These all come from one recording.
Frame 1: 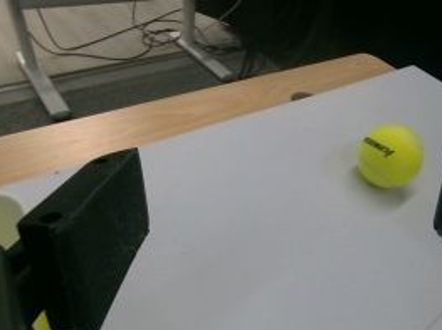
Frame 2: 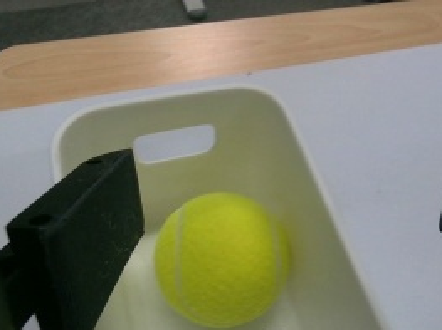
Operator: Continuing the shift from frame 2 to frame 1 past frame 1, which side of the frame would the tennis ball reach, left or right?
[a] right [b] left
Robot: a
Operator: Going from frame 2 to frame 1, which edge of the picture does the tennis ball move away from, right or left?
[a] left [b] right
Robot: a
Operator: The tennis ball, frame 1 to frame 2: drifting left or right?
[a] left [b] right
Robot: a
